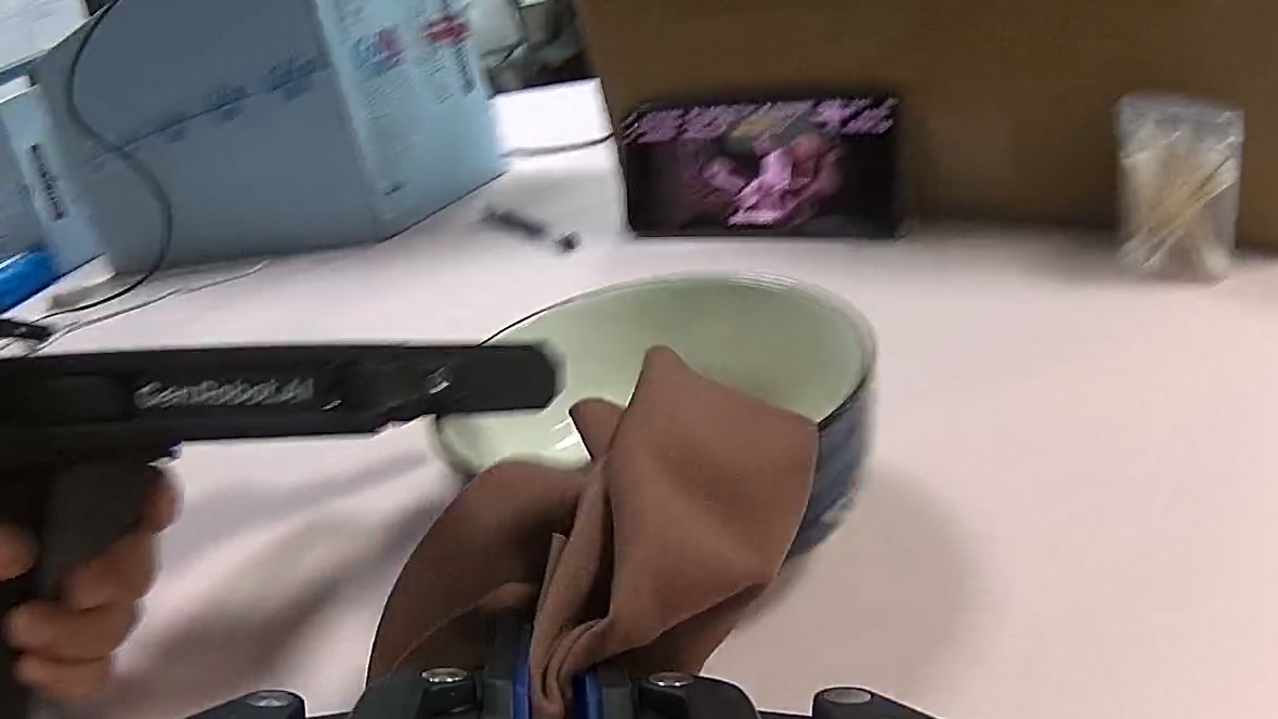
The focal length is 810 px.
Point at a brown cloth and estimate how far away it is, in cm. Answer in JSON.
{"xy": [641, 554], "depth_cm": 11.9}
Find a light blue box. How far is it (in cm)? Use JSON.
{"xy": [291, 75], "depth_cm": 53.5}
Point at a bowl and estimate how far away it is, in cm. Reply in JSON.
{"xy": [773, 339], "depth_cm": 23.3}
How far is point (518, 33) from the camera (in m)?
2.875
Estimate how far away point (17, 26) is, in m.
2.030
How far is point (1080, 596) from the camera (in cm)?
16.9
